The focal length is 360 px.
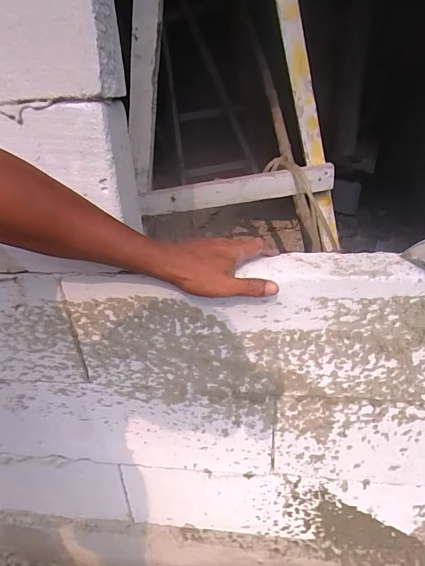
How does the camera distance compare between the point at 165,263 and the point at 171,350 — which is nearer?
the point at 165,263

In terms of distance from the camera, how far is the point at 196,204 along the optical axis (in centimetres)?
81.8

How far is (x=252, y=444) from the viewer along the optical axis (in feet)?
1.916

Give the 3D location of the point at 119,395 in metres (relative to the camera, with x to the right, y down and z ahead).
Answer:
(-0.147, 0.177, 0.564)

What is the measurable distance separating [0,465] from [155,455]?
316 millimetres

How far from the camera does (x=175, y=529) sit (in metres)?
0.726

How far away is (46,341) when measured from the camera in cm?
52.2

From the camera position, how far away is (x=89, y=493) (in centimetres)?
70.4

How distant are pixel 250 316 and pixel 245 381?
0.114 meters

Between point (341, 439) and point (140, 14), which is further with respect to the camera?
point (140, 14)

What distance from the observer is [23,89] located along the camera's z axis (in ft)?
1.156

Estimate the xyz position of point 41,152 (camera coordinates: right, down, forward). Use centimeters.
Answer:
(-18.6, -14.1, 38.8)

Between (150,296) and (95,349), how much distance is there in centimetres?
13.3

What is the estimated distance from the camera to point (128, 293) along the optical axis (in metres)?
0.467

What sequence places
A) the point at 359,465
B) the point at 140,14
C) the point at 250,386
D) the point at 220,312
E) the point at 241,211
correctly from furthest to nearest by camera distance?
the point at 241,211 → the point at 140,14 → the point at 359,465 → the point at 250,386 → the point at 220,312

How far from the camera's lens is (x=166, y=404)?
1.844ft

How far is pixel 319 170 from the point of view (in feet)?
2.539

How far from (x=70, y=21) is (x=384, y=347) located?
490 millimetres

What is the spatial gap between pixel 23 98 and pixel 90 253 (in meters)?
0.167

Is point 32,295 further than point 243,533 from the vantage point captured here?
No

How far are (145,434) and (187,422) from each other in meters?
0.082

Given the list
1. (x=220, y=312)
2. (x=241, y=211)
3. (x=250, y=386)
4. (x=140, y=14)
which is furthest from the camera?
(x=241, y=211)

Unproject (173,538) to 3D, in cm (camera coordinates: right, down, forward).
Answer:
(-7.9, 52.2, 72.9)
